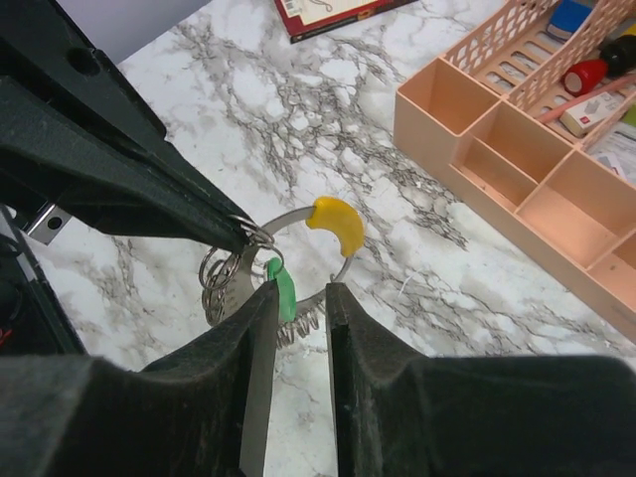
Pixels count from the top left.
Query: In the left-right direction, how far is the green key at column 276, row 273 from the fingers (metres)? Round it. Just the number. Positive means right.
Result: -0.01
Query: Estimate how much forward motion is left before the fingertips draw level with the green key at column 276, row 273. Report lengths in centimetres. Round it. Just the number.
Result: 1
